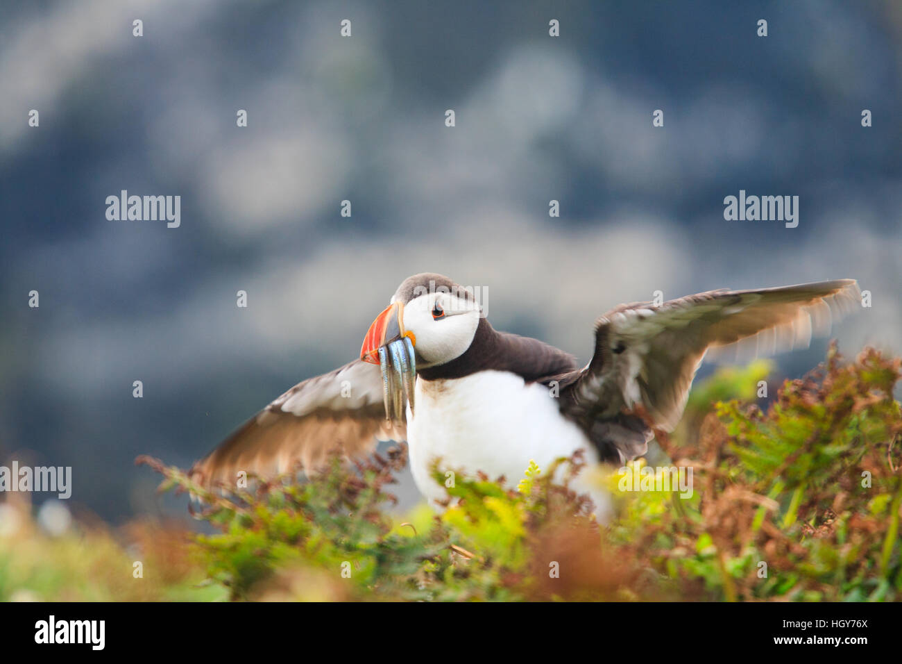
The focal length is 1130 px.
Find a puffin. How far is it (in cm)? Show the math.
Location: (514, 386)
Opposite edges: (189, 471), (857, 300)
Span in the image = sqrt((857 - 189)**2 + (471 - 300)**2) = 690 px
True span ~ 48.0 cm
Distance = focal length * true span / span in the image = 1130 * 48.0 / 690 = 78.6 cm
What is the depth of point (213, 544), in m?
0.498
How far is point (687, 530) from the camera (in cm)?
50.2
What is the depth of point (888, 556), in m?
0.483
